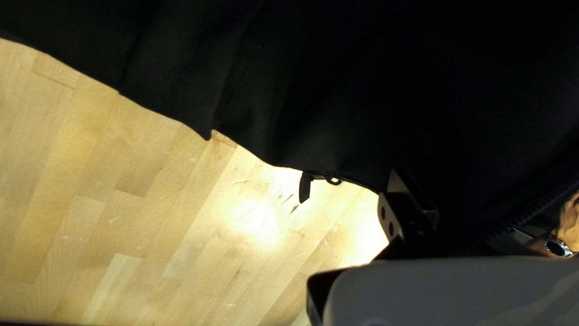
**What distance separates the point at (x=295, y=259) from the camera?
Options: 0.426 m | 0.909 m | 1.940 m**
0.426 m

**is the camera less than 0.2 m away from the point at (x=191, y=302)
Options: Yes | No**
No

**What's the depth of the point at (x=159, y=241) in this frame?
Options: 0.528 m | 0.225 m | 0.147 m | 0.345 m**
0.345 m

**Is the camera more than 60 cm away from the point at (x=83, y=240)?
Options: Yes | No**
No

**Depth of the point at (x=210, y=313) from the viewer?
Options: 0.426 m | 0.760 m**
0.426 m

